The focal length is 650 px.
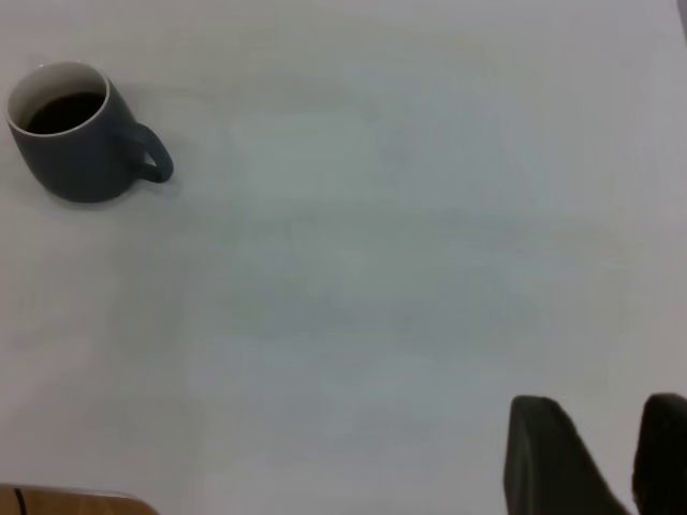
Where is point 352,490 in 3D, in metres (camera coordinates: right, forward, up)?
(0.010, 0.455, -0.158)

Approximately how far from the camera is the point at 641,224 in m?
0.564

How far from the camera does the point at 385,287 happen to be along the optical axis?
0.535m

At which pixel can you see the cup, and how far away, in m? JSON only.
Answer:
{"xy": [81, 150], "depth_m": 0.516}

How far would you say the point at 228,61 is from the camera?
663 mm

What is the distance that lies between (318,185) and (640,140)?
11.90 inches

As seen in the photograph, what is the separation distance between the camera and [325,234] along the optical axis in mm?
560

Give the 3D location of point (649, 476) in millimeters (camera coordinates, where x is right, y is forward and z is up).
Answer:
(58, 123, -40)

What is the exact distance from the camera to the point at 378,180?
58.8 cm

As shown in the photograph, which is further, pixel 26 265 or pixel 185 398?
pixel 26 265

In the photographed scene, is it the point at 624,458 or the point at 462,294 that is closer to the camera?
the point at 624,458

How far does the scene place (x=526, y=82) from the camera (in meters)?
0.648

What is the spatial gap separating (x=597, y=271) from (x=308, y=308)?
0.239 meters

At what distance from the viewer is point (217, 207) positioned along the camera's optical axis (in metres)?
0.575

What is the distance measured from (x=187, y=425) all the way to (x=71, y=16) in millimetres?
470

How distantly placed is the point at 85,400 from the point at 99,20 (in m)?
0.416

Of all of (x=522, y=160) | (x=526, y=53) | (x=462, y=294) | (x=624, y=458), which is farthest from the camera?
(x=526, y=53)

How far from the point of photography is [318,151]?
1.987ft
